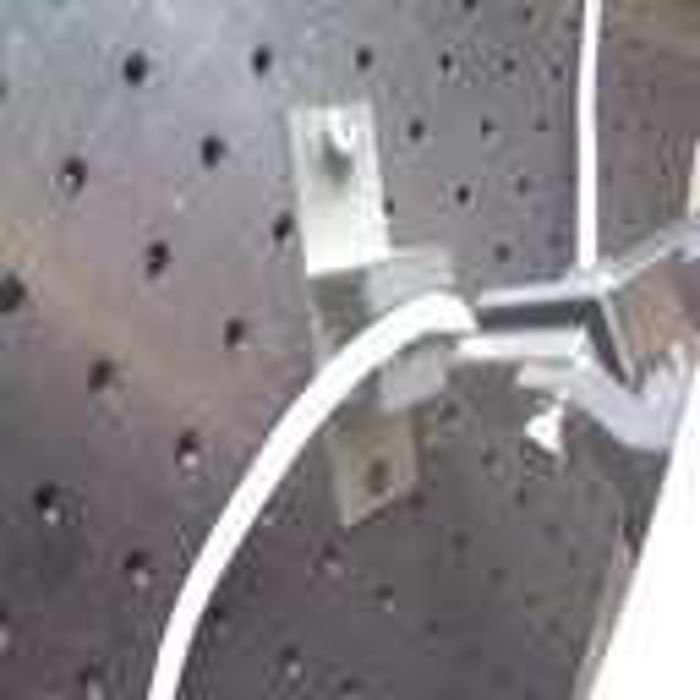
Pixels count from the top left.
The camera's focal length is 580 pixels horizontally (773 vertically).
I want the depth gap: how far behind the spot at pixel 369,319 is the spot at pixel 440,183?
The additional distance from the camera to the spot at pixel 440,183, beyond the spot at pixel 369,319, is 51 mm.
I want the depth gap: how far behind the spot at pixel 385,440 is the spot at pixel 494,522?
The additional distance from the camera to the spot at pixel 494,522, beyond the spot at pixel 385,440, is 36 mm.
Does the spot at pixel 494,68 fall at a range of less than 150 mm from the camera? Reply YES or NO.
NO
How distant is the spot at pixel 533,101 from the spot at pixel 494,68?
The segment joining the spot at pixel 494,68 and the spot at pixel 533,101 has a length of 24 mm.
